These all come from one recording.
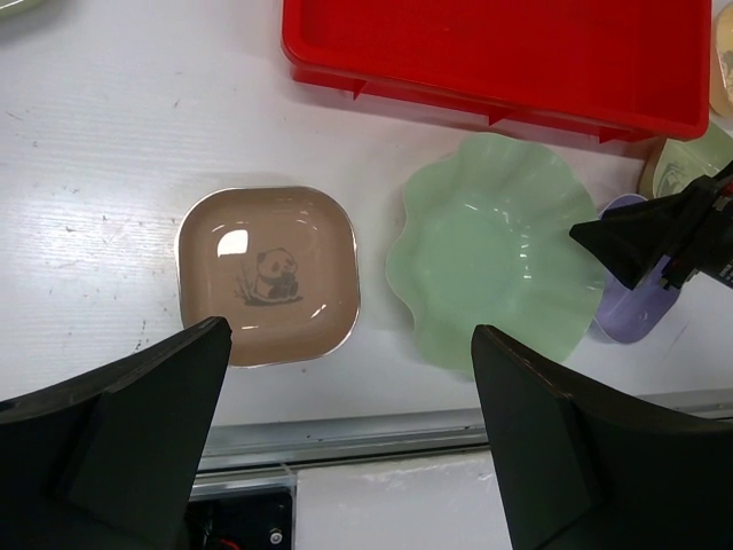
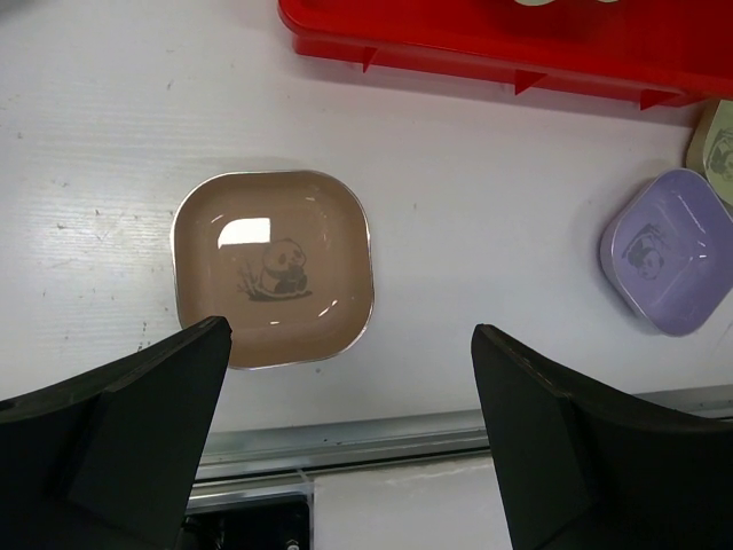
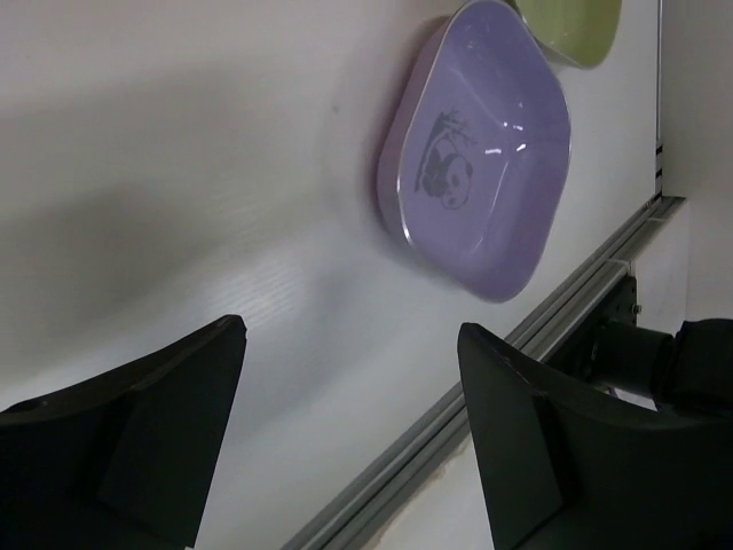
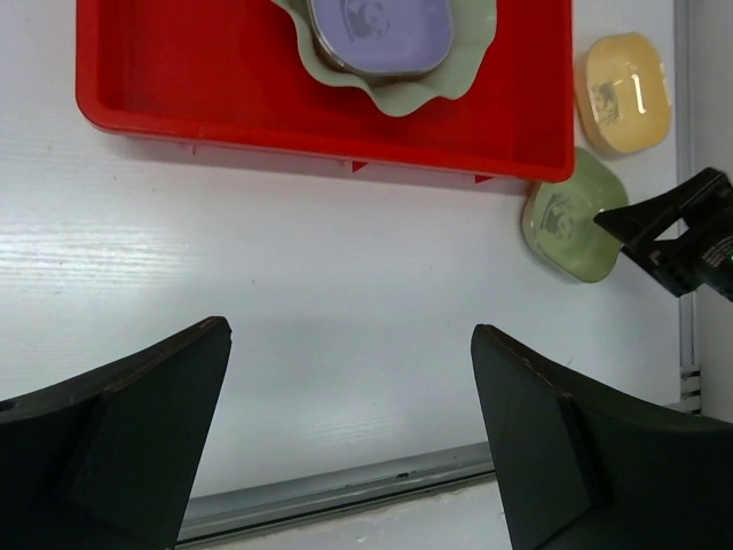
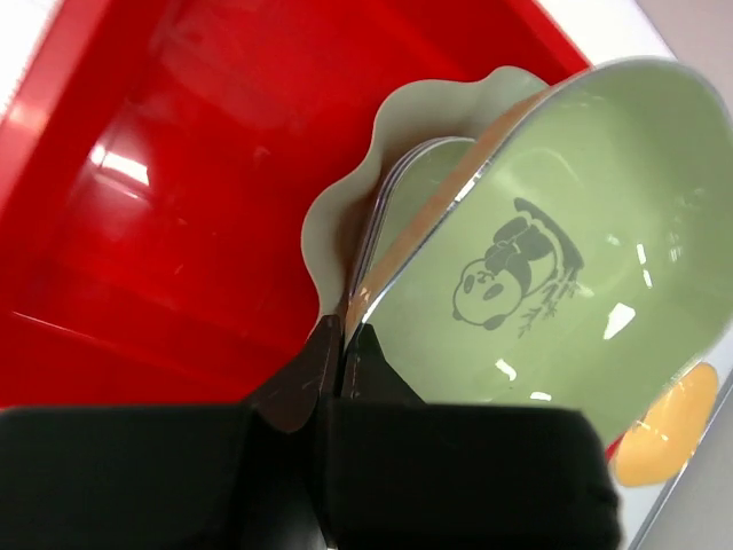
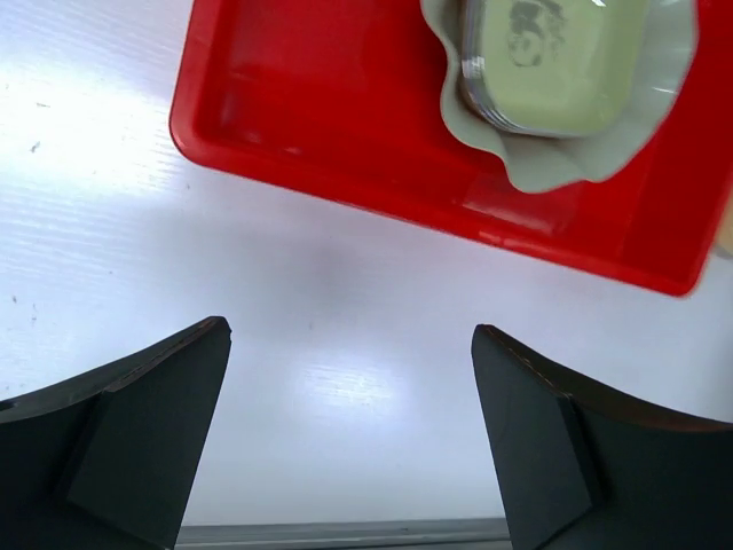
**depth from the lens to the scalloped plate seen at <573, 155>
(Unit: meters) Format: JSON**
{"answer_m": 0.351}

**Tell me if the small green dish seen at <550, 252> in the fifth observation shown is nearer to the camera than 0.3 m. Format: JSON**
{"answer": true}

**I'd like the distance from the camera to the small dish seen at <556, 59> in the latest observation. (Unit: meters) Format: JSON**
{"answer_m": 0.346}

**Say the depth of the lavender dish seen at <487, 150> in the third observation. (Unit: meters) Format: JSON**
{"answer_m": 0.286}

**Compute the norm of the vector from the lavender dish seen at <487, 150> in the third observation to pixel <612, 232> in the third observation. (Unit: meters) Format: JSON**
{"answer_m": 0.241}

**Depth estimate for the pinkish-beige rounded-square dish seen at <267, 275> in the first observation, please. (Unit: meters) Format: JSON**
{"answer_m": 0.391}

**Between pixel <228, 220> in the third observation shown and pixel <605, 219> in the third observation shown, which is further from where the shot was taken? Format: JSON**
{"answer": "pixel <605, 219> in the third observation shown"}

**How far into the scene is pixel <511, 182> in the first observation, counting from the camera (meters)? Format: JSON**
{"answer_m": 0.436}

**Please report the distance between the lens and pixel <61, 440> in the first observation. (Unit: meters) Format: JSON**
{"answer_m": 0.069}

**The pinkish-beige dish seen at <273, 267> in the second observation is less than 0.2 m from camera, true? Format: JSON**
{"answer": false}

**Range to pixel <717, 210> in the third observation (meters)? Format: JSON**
{"answer_m": 0.562}

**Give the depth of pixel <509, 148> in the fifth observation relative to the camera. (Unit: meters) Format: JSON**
{"answer_m": 0.158}

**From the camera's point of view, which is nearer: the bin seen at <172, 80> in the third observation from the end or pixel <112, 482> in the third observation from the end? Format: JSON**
{"answer": "pixel <112, 482> in the third observation from the end"}

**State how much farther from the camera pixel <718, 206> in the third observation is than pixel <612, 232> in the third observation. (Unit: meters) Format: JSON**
{"answer_m": 0.107}

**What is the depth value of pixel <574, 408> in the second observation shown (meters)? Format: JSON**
{"answer_m": 0.077}

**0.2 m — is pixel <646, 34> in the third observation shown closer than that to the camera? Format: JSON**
{"answer": false}

